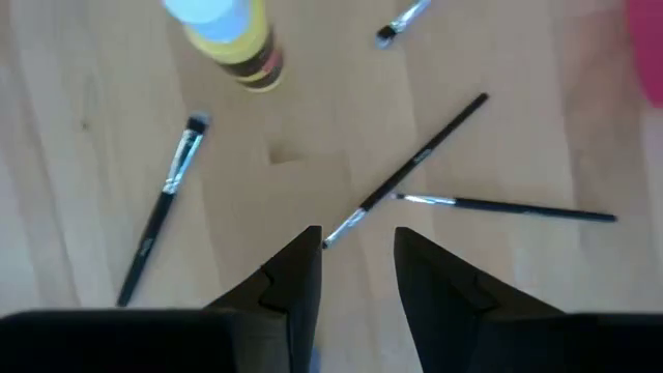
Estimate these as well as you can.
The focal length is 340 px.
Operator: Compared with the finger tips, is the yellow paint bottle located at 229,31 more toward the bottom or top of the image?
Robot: top
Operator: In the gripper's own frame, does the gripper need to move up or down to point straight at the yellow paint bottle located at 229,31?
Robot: up
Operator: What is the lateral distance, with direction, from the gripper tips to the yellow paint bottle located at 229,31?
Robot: left by 4.7 cm
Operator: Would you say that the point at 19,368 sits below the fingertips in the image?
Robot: yes
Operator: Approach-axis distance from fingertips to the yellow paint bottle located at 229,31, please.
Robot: 3.7 cm
